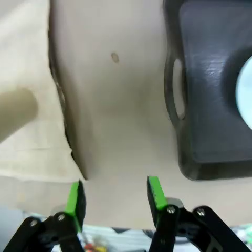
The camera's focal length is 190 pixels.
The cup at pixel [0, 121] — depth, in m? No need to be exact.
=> 0.23 m
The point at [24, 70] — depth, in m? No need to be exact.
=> 0.30 m
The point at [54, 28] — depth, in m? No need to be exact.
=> 0.27 m
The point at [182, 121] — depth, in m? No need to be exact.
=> 0.26 m
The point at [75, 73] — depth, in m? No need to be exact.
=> 0.29 m
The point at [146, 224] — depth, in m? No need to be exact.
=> 0.37 m
